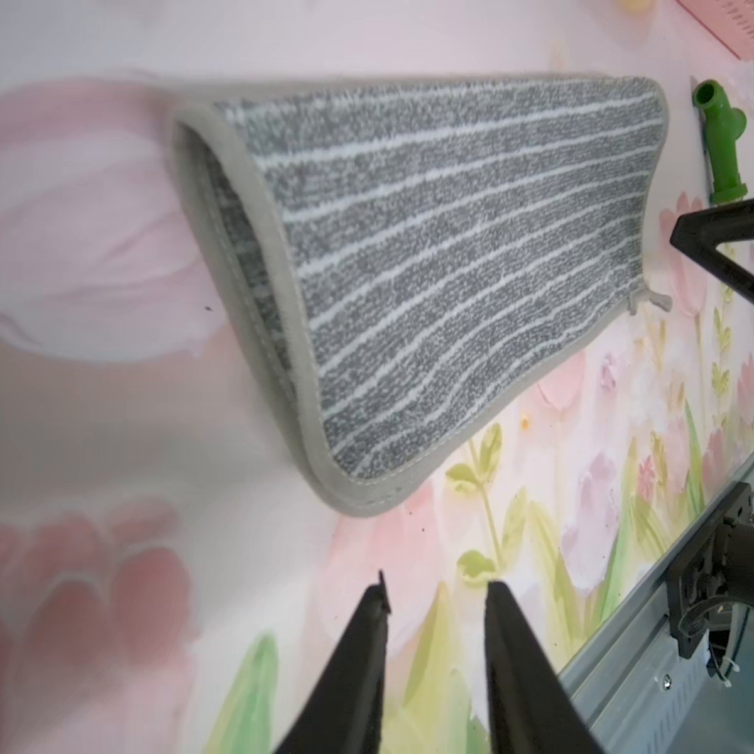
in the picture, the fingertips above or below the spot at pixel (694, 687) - above
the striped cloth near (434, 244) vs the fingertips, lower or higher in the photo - higher
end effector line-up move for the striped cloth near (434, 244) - 0.1 cm to the left; 5.5 cm up
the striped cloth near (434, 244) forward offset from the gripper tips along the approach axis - 9.7 cm
